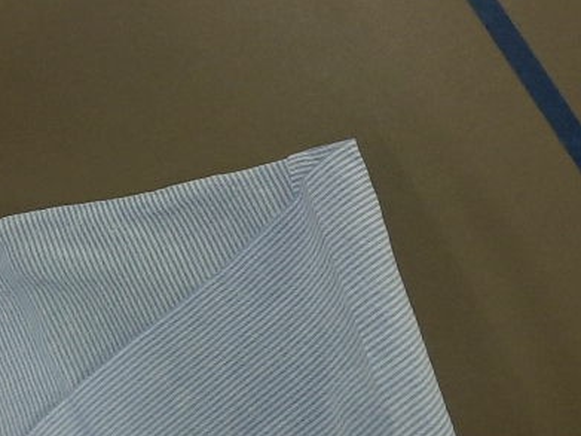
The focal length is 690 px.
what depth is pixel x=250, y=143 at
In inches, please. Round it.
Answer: Roughly 12 inches.
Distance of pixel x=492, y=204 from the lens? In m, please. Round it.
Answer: Roughly 0.29 meters from the viewpoint.
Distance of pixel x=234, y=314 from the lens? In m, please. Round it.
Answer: 0.30 meters or so.
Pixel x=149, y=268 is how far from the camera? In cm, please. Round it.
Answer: Roughly 31 centimeters.
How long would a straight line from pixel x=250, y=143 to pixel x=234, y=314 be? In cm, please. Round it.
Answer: Straight line: 8 centimeters.
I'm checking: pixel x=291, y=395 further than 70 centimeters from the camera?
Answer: No.
